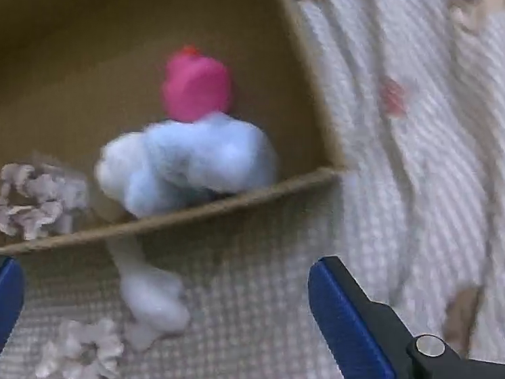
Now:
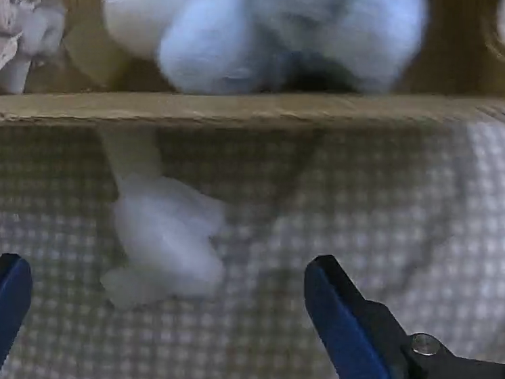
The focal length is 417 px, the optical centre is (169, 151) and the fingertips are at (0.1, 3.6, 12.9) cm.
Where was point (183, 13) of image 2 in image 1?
[131, 180]
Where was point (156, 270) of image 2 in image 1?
[152, 323]
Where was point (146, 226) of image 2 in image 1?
[140, 296]
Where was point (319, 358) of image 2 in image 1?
[256, 359]
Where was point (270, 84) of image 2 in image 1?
[182, 205]
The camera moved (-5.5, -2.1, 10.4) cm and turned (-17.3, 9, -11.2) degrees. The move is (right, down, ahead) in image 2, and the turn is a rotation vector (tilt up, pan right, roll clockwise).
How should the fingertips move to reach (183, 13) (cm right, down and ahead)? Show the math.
Match in image 1: (131, 180)
Lens distortion: small
Without the rotation = (131, 180) rotated by (17.3, -9, 11.2) degrees = (69, 37)
Parallax in x = 69 − 183 = -114 px
Pixels from centre = 69 − 169 = -100 px
Depth = (focal length × move right − pixels from centre × move ahead) / parallax = (417 × (-5.5) − (-100) × 10.4) / (-114) = (-2293.5 − (-1040)) / (-114) = -1253.5 / (-114) = 11.0 cm
Right of the camera ≈ 0.4 cm
Down from the camera ≈ -3.8 cm
From the fingertips = (right, down, depth) − fingertips = (0.4, -3.8, 11.0) − (0.1, 3.6, 12.9) = (0.3, -7.4, -1.9) cm
Between the fingers? no
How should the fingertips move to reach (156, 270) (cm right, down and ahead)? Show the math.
Match in image 1: (152, 323)
Lens distortion: too large to triangulate
Estimated depth ≈ 12.0 cm
Right of the camera = (x − centre x) × depth / focal length = (156 − 169) × 12.0 / 417 = -0.4 cm
Down from the camera = (y − centre y) × depth / focal length = (270 − 151) × 12.0 / 417 = 3.4 cm
From the fingertips = (right, down, depth) − fingertips = (-0.4, 3.4, 12.0) − (0.1, 3.6, 12.9) = (-0.5, -0.2, -0.9) cm
Between the fingers? yes
